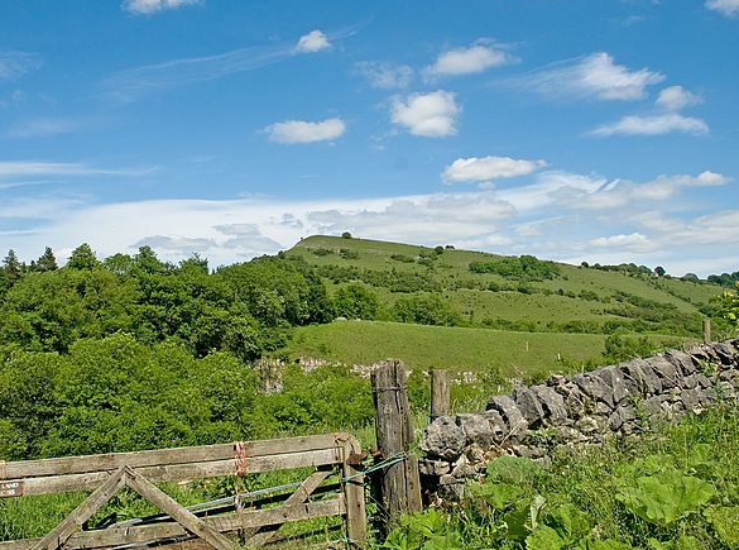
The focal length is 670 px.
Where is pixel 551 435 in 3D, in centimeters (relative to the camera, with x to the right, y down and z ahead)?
(189, 168, 712)

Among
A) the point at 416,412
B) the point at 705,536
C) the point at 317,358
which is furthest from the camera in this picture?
the point at 317,358

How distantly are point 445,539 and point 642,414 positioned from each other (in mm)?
3840

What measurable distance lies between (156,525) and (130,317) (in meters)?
46.8

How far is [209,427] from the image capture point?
66.4ft

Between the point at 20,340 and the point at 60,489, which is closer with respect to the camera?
the point at 60,489

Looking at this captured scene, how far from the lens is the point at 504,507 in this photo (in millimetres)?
5697

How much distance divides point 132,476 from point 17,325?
4830 centimetres

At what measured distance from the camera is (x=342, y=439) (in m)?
6.32

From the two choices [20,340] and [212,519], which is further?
[20,340]

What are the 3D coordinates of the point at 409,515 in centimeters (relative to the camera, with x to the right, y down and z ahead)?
(36, 219, 608)

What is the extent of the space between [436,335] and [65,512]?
2308 inches

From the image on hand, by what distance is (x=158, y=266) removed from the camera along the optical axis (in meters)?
56.7

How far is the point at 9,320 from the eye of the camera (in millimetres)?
47383

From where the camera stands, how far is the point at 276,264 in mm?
73356

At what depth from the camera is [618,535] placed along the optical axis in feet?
15.2

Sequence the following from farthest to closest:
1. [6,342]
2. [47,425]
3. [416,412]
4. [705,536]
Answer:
[6,342] → [47,425] → [416,412] → [705,536]

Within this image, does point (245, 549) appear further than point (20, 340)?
No

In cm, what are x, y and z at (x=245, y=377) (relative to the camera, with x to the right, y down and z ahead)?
(-452, 373, 2389)

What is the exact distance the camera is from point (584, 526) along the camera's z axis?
4656mm

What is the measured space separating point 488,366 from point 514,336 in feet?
28.8

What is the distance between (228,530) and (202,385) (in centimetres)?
1681

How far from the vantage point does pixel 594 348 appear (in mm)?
64489
